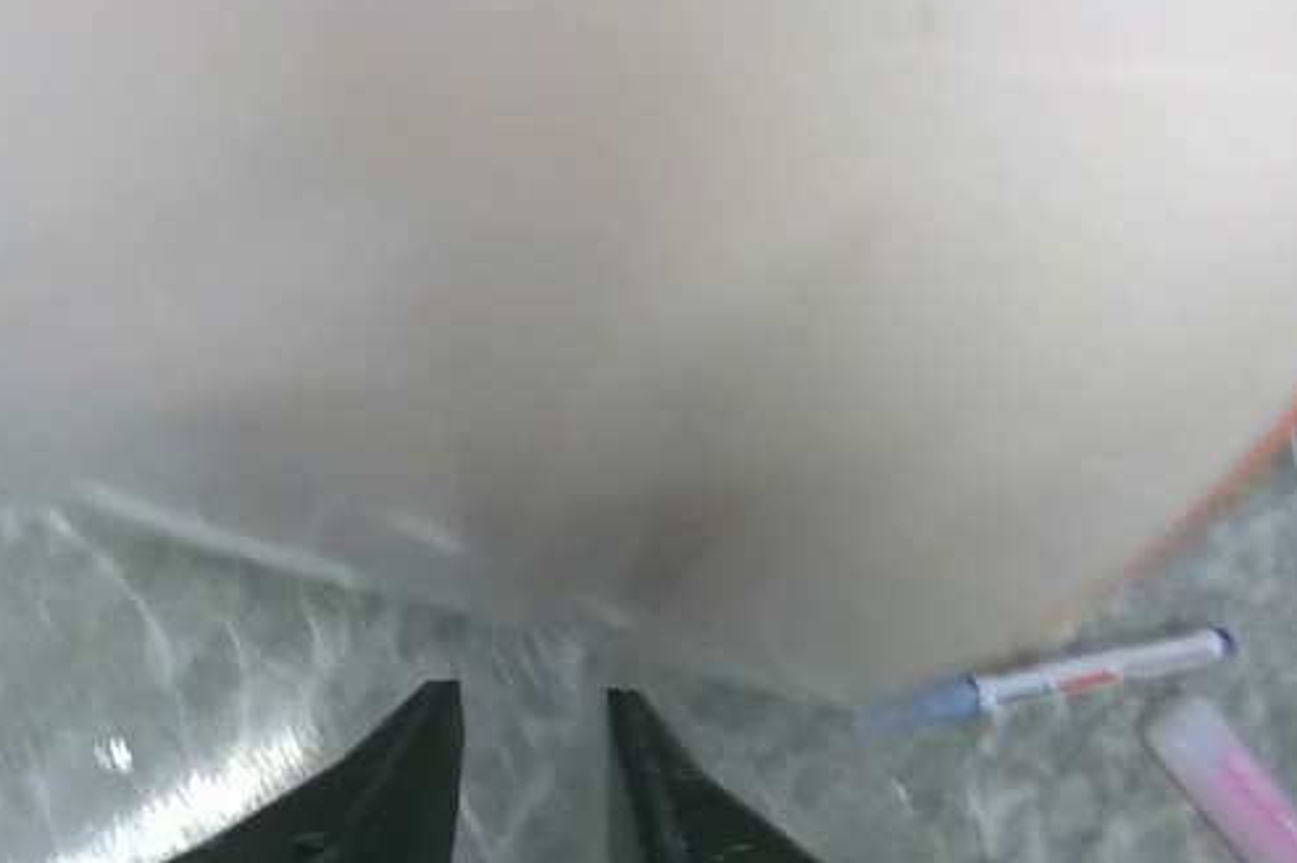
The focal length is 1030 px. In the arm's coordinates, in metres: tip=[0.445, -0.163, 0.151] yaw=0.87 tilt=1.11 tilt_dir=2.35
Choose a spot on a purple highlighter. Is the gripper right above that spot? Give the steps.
Purple highlighter: at (1269, 830)
Where the gripper would land: (464, 758)
Error right in the image ≈ 0.240 m
Error up in the image ≈ -0.017 m
Image right, in the arm's axes = (cos(yaw), sin(yaw)) = (cos(0.87), sin(0.87)) = (0.645, 0.764)
Image up, in the arm's axes = (-sin(yaw), cos(yaw)) = (-0.764, 0.645)
Move = error right * image right + error up * image up = 0.240 * (0.645, 0.764) + (-0.017) * (-0.764, 0.645) = (0.168, 0.172) m
Target = tip + move = (0.445, -0.163) + (0.168, 0.172) = (0.613, 0.009) m
Length of the move = sqrt(0.168^2 + 0.172^2) = 0.240 m
Lined up (within 0.02 m)? 0.240 >= 0.02, so no
